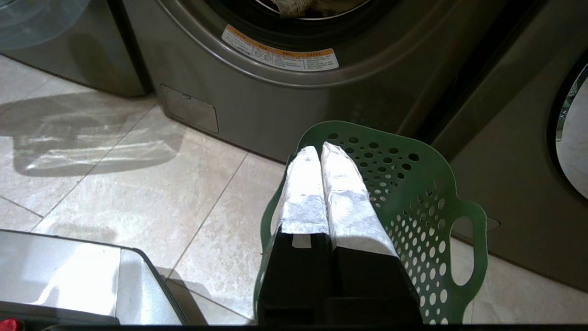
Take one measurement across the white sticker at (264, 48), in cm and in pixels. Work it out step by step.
True size ≈ 25.1 cm
Endpoints: (222, 39), (338, 66)
Size in the image = √((338 − 222)² + (66 − 39)²) = 119 px
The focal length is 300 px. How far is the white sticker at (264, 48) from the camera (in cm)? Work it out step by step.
Depth = focal length × true size / size in the image = 300 × 25.1 / 119 = 63.3 cm
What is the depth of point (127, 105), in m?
0.917
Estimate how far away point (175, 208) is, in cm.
76.0
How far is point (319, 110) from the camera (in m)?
0.641
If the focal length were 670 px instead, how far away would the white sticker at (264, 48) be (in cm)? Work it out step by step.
Depth = focal length × true size / size in the image = 670 × 25.1 / 119 = 141.3 cm
